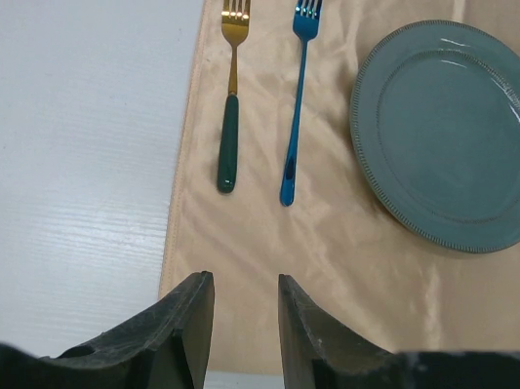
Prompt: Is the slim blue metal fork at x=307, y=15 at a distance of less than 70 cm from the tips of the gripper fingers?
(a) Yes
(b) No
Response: (a) Yes

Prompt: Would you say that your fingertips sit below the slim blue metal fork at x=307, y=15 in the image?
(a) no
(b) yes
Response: (b) yes

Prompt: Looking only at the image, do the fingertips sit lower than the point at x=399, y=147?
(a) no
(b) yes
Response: (b) yes

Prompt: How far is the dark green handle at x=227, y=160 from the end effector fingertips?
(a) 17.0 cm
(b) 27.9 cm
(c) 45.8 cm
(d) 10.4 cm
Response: (a) 17.0 cm

